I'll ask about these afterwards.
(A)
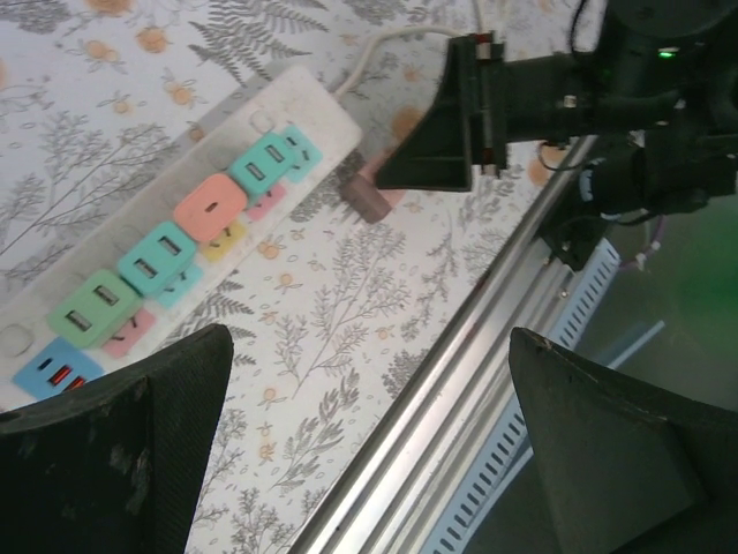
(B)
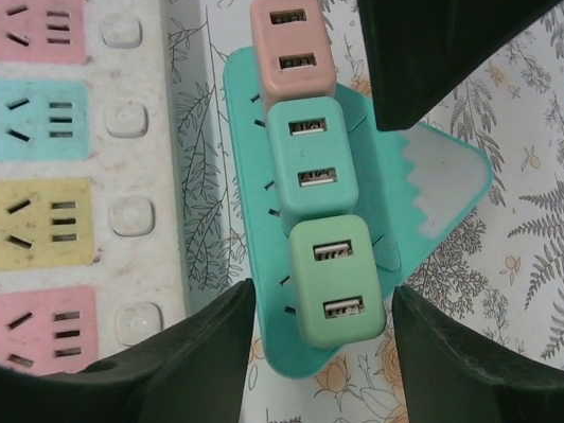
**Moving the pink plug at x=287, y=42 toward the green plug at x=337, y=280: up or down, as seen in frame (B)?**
down

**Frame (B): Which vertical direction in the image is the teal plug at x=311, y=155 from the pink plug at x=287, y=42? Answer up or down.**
down

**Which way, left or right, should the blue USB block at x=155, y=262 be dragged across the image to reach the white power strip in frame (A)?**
right

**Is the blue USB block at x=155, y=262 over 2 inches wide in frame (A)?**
no

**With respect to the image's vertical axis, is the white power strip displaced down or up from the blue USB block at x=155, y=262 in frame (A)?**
up

